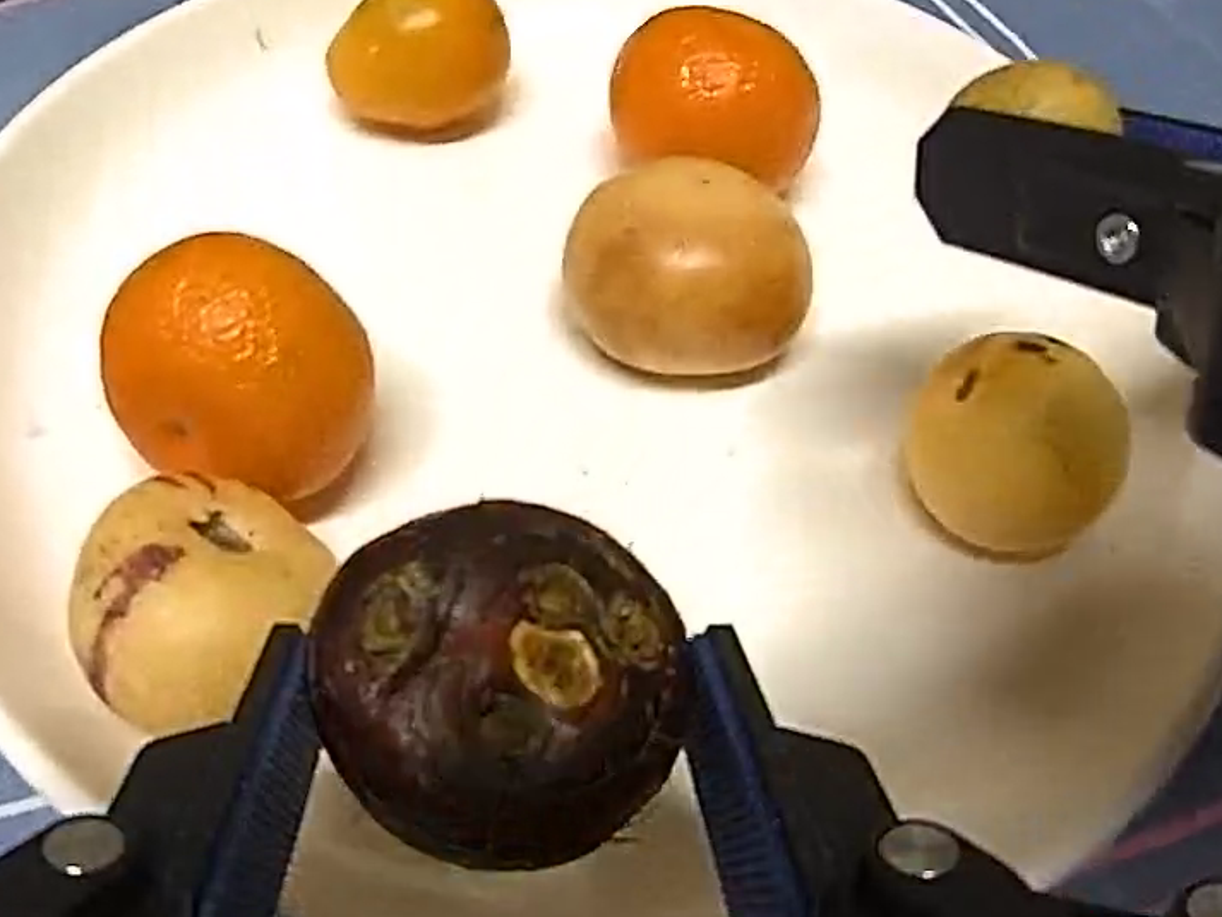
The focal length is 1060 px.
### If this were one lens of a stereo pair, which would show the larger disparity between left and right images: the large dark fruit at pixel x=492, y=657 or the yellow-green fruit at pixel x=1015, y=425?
The large dark fruit.

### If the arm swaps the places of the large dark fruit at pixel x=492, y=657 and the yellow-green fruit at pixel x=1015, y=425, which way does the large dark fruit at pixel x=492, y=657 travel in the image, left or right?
Right.

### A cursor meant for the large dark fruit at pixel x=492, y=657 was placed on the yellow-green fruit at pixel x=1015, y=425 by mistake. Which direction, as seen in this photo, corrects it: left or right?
Left.

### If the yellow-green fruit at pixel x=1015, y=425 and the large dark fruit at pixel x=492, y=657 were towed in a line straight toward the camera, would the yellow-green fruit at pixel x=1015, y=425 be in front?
No.

